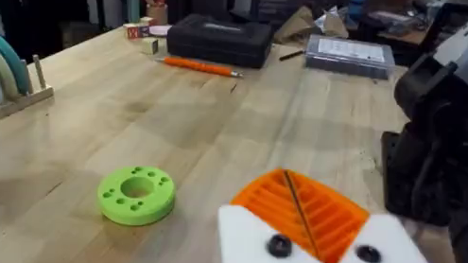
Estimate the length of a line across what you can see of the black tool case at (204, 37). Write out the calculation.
True size ~ 23.8 cm
Edges: (167, 32), (269, 47)
Size in pixels = sqrt((269 - 167)**2 + (47 - 32)**2) = 103 px
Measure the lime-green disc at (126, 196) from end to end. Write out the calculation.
True size ~ 8.5 cm
Edges: (97, 196), (174, 196)
Size in pixels = 174 - 97 = 77 px
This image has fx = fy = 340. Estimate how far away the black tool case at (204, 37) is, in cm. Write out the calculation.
Distance from the camera = focal length * true size / size in pixels = 340 * 23.8 / 103 = 78.6 cm
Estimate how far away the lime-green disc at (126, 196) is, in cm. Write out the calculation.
Distance from the camera = focal length * true size / size in pixels = 340 * 8.5 / 77 = 37.5 cm
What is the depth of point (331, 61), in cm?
78.1
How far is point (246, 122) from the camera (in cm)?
57.9
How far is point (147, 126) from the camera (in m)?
0.55
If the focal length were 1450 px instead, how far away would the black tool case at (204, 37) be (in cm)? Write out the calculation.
Distance from the camera = focal length * true size / size in pixels = 1450 * 23.8 / 103 = 335.0 cm
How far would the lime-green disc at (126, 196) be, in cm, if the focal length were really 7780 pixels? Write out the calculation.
Distance from the camera = focal length * true size / size in pixels = 7780 * 8.5 / 77 = 858.8 cm
